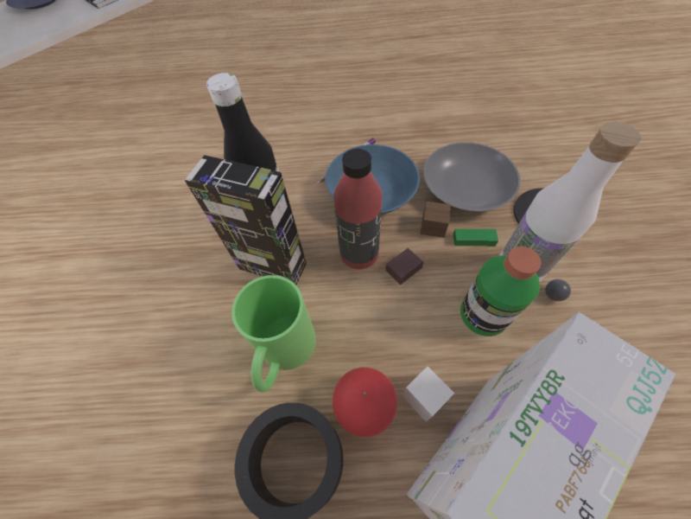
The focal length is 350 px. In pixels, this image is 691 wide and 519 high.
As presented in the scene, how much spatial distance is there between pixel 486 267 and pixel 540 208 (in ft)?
0.260

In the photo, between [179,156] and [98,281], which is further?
[179,156]

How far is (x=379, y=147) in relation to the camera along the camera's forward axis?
572 millimetres

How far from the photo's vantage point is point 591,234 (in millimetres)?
509

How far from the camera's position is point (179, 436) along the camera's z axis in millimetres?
397

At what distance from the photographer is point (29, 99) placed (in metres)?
0.752

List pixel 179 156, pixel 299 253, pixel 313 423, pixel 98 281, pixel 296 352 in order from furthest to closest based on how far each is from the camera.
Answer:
pixel 179 156, pixel 98 281, pixel 299 253, pixel 296 352, pixel 313 423

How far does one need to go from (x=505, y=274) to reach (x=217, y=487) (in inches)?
14.59

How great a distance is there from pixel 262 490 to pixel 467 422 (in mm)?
210

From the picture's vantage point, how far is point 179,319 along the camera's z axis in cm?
47.1

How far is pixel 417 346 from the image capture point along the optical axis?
437 mm

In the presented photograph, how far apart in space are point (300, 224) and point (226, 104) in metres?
0.220

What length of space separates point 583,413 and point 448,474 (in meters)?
0.098

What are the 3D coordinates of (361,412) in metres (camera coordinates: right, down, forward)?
(0.016, 0.149, 0.344)

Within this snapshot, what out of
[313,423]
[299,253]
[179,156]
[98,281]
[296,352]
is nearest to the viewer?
[313,423]

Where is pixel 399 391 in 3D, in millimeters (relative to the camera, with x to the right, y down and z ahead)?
(63, 154, 410)

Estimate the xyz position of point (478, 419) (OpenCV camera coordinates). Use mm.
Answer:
(110, 132, 290)

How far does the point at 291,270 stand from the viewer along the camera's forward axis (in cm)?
45.3

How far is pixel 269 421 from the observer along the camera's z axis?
1.167ft

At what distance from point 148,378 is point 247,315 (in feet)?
0.530

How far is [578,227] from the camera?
0.347 meters

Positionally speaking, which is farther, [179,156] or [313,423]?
[179,156]
